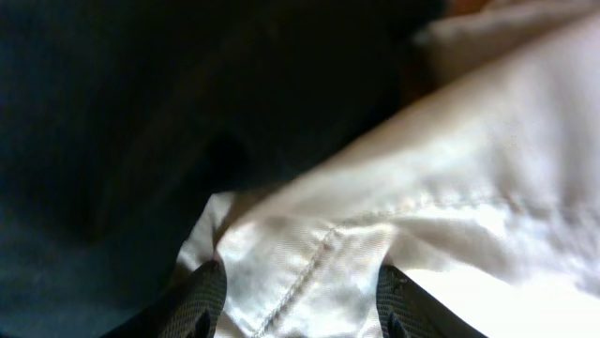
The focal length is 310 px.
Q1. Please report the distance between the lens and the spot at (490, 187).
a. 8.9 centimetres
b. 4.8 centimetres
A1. a

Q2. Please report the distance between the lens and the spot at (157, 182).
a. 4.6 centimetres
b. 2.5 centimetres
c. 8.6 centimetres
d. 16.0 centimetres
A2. c

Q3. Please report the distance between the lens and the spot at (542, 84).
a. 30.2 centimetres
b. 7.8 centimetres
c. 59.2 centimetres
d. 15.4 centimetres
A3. b

